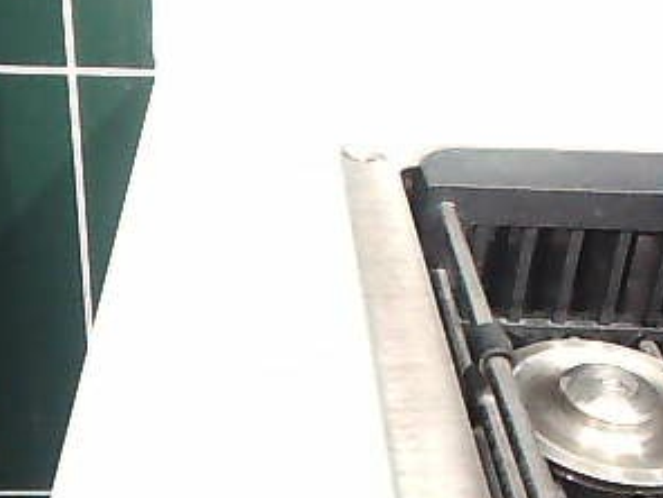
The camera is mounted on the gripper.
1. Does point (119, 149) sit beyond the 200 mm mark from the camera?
yep
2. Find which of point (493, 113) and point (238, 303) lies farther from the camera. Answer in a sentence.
Point (493, 113) is further.
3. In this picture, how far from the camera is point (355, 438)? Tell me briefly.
Depth: 273 mm.
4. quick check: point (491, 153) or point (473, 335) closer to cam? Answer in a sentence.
It's point (473, 335).
